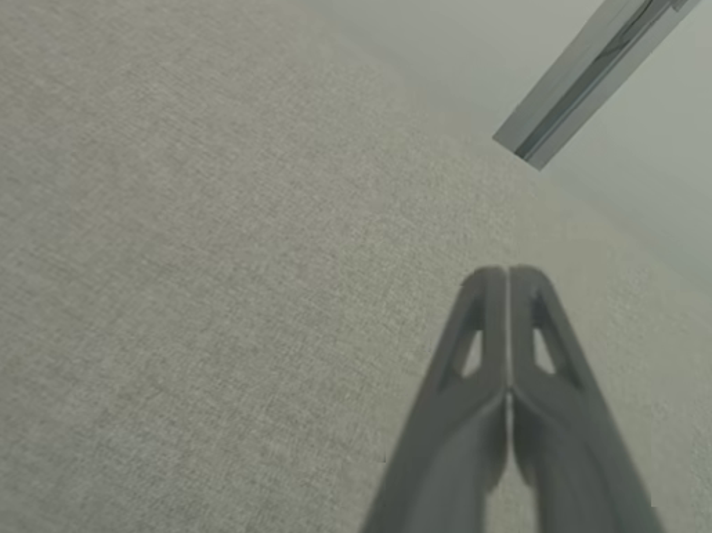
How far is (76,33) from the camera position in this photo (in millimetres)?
274

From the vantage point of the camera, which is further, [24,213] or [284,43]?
[284,43]

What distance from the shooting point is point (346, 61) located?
0.390 metres

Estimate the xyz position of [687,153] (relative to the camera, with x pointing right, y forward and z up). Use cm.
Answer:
(34.5, 66.3, 11.5)

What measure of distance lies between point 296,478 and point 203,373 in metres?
0.038

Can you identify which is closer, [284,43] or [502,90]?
[284,43]

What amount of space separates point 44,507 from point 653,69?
0.629 m

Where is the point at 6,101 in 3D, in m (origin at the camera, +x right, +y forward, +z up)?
(-0.107, 0.236, 0.052)

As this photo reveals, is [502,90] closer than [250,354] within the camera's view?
No

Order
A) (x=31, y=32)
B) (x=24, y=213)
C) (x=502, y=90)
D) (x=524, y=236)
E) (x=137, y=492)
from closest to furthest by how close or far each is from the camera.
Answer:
1. (x=137, y=492)
2. (x=24, y=213)
3. (x=31, y=32)
4. (x=524, y=236)
5. (x=502, y=90)

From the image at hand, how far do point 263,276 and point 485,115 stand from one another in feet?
1.678

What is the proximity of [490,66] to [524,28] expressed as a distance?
53mm

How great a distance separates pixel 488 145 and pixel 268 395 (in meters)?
0.257

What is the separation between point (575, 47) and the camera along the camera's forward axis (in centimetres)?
63.2

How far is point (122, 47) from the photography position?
0.924ft

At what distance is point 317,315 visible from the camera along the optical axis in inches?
9.35

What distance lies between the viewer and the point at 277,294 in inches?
9.25

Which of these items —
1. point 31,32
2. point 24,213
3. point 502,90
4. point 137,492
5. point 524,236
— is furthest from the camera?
point 502,90

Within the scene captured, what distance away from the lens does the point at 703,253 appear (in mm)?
722

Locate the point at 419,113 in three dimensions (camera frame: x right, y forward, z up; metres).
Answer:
(0.036, 0.393, 0.087)

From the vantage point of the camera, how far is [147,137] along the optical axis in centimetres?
25.5

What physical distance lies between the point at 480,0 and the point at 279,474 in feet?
1.796

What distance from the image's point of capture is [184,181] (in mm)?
249
